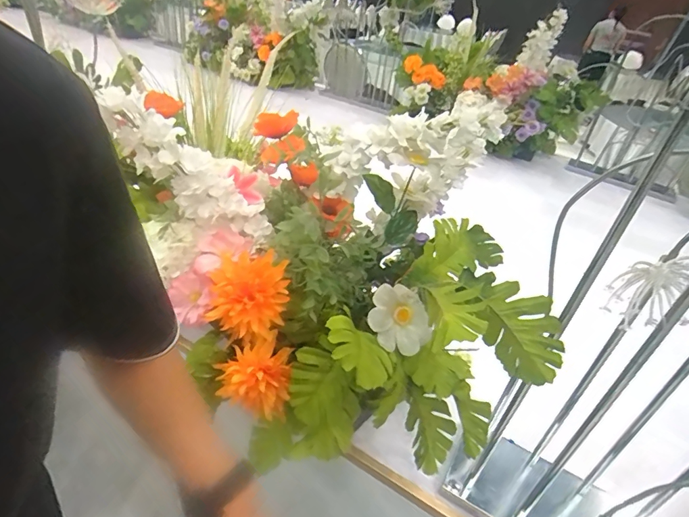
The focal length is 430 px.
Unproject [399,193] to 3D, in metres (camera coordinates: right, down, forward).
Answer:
(0.098, -0.116, 0.760)

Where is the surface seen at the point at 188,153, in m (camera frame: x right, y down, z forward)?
(-0.243, -0.163, 0.666)

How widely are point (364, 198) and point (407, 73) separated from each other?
5.973ft

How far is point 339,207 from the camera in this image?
770 mm

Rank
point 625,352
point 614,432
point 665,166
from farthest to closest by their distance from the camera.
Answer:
point 665,166 > point 614,432 > point 625,352

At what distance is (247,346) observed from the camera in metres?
0.74

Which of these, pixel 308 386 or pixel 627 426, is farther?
pixel 627 426

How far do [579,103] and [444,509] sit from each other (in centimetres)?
197.3

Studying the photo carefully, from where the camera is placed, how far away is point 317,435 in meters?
0.66

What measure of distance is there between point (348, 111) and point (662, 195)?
173.7cm

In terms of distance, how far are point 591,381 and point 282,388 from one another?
1.566 feet

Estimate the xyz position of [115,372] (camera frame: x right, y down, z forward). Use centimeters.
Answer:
(-23.3, 11.6, 44.0)

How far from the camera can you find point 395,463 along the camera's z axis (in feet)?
2.80

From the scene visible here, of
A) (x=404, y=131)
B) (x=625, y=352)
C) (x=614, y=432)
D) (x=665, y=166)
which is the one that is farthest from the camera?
(x=665, y=166)

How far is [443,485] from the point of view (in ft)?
2.70

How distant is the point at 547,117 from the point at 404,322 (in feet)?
5.80

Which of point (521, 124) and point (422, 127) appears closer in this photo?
point (422, 127)

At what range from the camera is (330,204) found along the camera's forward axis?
2.533 ft

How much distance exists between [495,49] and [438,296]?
2521 mm

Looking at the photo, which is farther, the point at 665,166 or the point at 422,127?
the point at 665,166

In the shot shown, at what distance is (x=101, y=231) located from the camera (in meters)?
0.27

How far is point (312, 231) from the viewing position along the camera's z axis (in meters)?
0.66

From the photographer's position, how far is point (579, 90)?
202.5cm
